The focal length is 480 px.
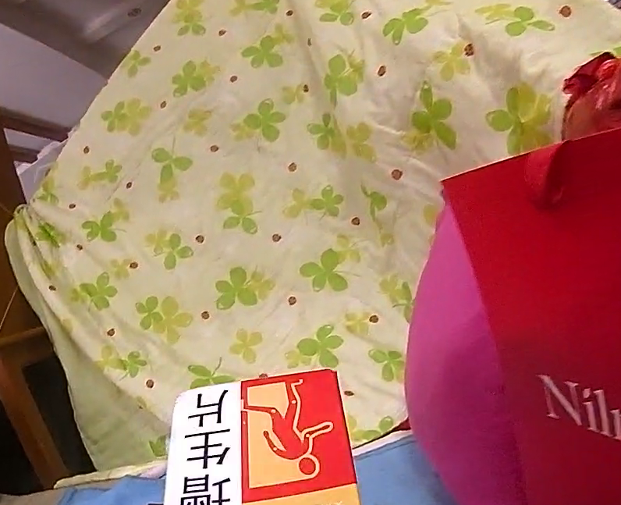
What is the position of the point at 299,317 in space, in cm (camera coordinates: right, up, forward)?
(-2.4, -13.7, 100.7)

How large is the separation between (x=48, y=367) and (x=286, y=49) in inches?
39.22

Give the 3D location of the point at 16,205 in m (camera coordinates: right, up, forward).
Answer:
(-0.869, 0.196, 1.268)

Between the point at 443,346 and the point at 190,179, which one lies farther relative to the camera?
the point at 190,179

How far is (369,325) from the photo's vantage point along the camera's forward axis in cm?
95.6

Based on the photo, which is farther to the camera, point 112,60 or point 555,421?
point 112,60

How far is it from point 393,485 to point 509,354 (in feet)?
1.16

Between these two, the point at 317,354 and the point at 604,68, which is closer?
the point at 604,68

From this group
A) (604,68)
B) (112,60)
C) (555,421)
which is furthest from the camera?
(112,60)

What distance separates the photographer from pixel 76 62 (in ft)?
9.65

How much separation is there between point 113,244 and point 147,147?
0.840ft

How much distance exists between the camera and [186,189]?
1.09 meters

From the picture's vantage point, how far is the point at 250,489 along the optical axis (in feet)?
0.30

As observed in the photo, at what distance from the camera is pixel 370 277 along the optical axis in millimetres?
993

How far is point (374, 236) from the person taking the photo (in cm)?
96.5

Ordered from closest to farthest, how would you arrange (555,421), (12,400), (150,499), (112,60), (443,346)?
(555,421), (443,346), (150,499), (12,400), (112,60)

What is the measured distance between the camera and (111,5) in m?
2.86

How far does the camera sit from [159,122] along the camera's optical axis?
112.6 cm

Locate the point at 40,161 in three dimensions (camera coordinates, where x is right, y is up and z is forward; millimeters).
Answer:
(-2347, 962, 3822)

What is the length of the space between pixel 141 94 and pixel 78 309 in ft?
1.86

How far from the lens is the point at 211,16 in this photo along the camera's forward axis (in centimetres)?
112.7

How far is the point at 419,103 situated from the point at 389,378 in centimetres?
50.0

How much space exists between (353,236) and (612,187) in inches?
32.63
